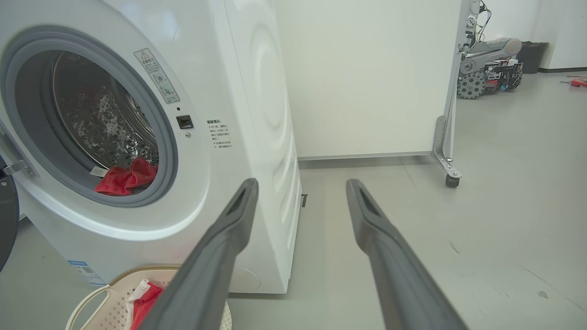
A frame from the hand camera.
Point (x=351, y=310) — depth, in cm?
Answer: About 52.6 centimeters.
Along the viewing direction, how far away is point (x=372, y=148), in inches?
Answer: Depth: 39.1 inches.
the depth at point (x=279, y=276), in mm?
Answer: Somewhere near 518 millimeters.
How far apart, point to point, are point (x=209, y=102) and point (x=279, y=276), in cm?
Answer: Close to 39.8 centimeters.
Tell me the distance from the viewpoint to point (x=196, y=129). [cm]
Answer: It's 35.7 centimeters away.
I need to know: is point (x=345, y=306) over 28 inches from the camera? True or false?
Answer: False.
